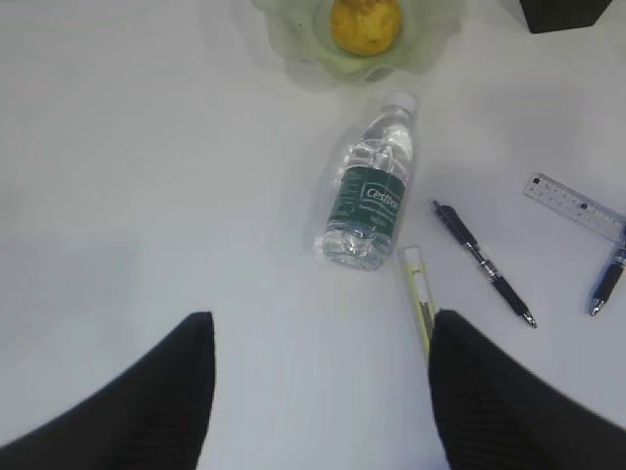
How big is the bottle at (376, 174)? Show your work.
Actual size ~ 17.8 cm
Endpoints: (350, 267), (400, 92)
Size in the image = sqrt((400 - 350)**2 + (267 - 92)**2) = 182 px
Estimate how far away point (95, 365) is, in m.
0.445
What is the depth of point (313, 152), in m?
0.504
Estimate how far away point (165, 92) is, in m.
0.530
